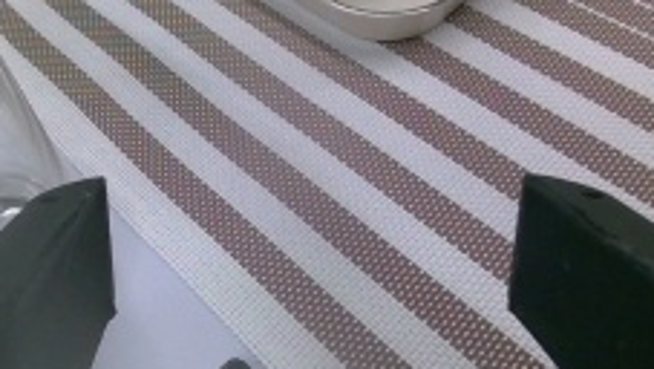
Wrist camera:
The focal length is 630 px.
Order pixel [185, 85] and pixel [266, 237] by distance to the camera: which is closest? pixel [266, 237]
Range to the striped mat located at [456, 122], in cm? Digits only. 20.2
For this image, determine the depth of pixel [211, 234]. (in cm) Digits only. 18.5
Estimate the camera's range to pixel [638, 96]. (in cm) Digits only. 20.3
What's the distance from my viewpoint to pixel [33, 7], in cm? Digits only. 24.6
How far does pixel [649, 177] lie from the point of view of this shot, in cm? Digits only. 18.8
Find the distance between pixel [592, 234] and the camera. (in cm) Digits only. 8.5
